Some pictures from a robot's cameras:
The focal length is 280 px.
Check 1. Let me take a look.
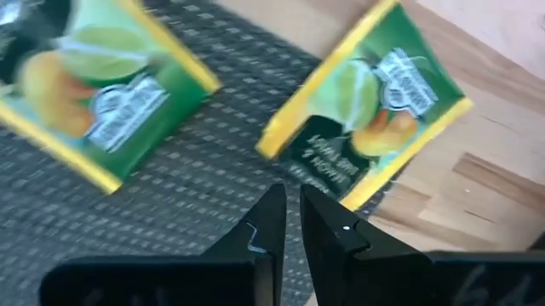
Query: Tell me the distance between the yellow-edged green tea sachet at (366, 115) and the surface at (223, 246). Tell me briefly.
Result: Looks like 8.5cm.
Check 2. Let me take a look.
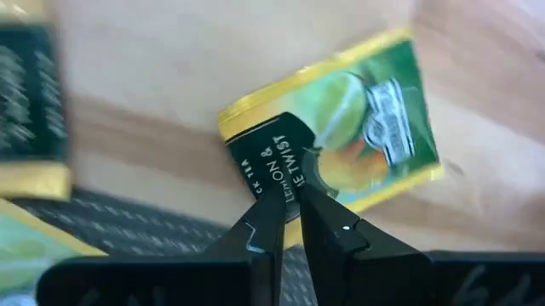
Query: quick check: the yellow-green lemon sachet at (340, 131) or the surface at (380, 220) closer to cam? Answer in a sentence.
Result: The yellow-green lemon sachet at (340, 131) is the nearer one.
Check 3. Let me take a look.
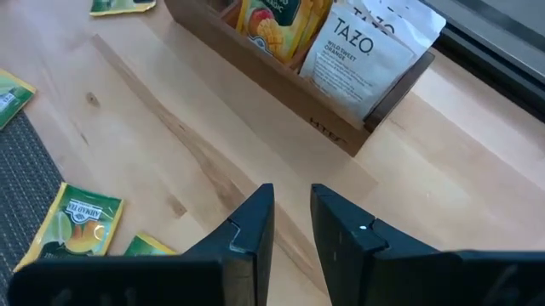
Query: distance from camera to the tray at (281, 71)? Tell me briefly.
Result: Approximately 21.8cm.
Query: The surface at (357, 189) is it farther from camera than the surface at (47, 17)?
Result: nope
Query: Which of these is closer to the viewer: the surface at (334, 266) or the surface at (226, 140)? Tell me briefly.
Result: the surface at (334, 266)
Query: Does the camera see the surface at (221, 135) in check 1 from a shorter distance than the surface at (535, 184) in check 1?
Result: yep
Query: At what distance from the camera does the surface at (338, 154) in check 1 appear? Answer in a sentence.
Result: The depth is 12.4cm.
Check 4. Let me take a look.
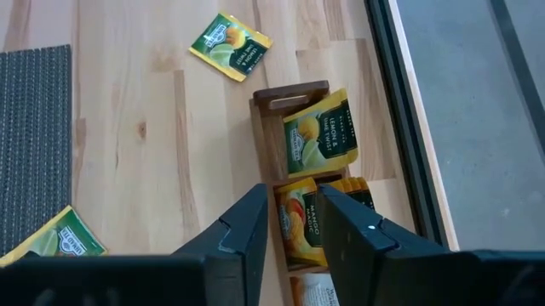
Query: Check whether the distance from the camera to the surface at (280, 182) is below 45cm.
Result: yep
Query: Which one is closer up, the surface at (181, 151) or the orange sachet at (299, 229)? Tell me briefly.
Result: Closer: the orange sachet at (299, 229)
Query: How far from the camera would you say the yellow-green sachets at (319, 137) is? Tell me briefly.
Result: Depth: 25.2cm.
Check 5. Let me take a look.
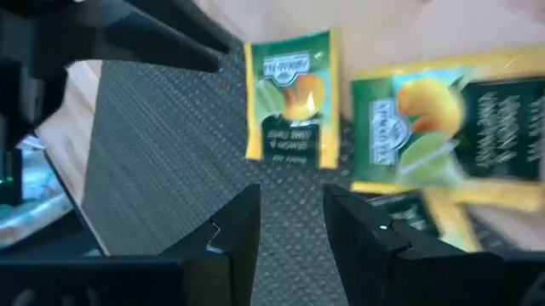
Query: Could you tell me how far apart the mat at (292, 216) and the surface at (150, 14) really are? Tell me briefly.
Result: Roughly 14.0cm.
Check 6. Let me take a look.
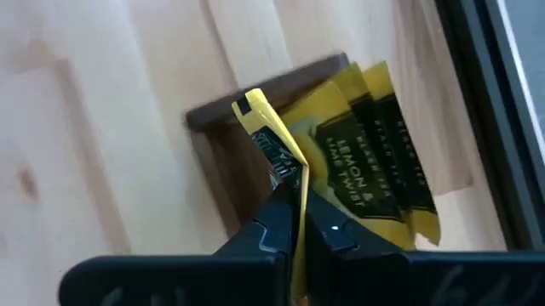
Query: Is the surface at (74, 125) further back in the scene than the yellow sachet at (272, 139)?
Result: yep
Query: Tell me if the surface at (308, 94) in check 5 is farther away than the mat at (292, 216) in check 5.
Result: nope
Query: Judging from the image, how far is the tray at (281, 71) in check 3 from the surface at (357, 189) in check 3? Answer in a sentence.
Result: That's roughly 11.3cm.
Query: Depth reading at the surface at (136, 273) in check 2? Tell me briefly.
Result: Maybe 3.3cm.
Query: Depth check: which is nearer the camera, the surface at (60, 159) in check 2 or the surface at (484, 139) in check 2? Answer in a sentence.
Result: The surface at (60, 159) in check 2 is nearer the lens.
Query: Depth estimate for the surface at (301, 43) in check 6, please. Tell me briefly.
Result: Looks like 16.9cm.
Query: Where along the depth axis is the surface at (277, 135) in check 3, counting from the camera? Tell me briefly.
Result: Somewhere near 24.7cm.
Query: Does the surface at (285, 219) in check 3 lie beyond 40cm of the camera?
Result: nope
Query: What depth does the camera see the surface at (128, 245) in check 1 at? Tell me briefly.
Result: 13.2cm, roughly.
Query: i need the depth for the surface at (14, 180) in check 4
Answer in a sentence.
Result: I'd estimate 28.2cm.
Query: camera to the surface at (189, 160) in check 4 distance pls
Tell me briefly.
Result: 29.5cm or so.
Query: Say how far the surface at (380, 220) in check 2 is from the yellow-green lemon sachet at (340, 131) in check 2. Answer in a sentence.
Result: They're about 5.1cm apart.
